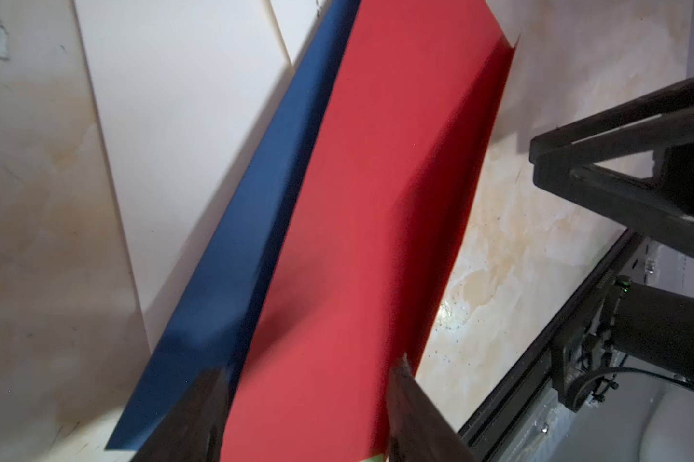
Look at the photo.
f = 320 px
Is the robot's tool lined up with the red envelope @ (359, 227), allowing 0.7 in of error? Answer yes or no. no
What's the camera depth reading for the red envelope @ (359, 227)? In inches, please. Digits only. 5.4
